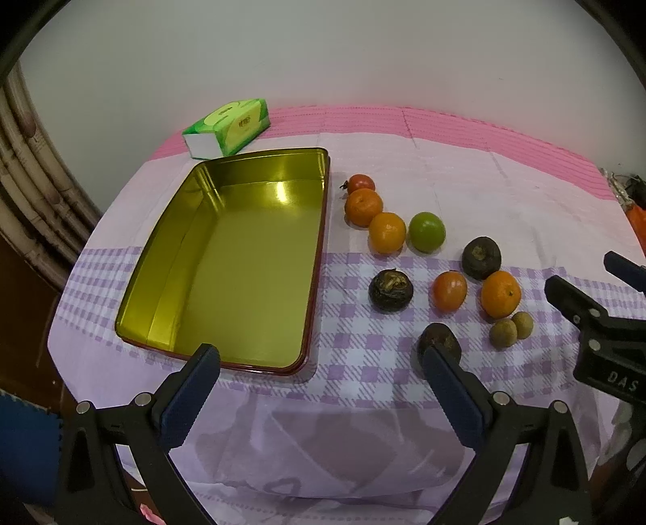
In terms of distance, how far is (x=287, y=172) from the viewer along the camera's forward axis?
276 millimetres

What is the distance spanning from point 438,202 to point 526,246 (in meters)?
0.123

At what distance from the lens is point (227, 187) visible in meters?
0.296

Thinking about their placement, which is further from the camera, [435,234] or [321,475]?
[435,234]

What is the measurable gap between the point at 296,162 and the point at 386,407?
25.8 cm

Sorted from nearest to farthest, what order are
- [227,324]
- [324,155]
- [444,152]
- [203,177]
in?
[227,324]
[324,155]
[203,177]
[444,152]

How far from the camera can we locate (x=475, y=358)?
16.8cm

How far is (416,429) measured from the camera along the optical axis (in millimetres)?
146

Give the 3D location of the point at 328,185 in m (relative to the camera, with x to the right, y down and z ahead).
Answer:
(0.007, -0.090, 0.237)

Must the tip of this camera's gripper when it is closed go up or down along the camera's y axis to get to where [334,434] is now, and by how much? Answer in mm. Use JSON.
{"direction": "down", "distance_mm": 78}

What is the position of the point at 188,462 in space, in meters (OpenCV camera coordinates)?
(-0.109, 0.154, 0.140)

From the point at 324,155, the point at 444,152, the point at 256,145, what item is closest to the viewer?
the point at 324,155

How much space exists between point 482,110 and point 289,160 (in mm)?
456

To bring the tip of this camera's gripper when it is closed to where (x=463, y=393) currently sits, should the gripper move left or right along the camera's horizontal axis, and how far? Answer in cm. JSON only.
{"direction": "right", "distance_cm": 4.8}

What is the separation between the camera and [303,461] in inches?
5.58

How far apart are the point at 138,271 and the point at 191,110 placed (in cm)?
49.8

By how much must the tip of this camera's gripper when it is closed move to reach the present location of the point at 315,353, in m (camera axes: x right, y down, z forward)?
(-0.005, 0.026, 0.057)

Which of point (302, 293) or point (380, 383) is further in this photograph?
point (302, 293)

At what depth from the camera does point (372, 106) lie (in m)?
0.416

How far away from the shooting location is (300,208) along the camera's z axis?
268 mm

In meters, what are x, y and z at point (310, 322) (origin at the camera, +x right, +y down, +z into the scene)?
(-0.007, 0.029, 0.152)

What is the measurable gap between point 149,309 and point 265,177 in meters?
0.201

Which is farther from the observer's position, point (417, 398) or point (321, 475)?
point (417, 398)

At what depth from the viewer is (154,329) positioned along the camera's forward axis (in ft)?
0.671

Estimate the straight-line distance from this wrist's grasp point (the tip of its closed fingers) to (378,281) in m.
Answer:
0.083

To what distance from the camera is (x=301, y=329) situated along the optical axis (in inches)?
7.77
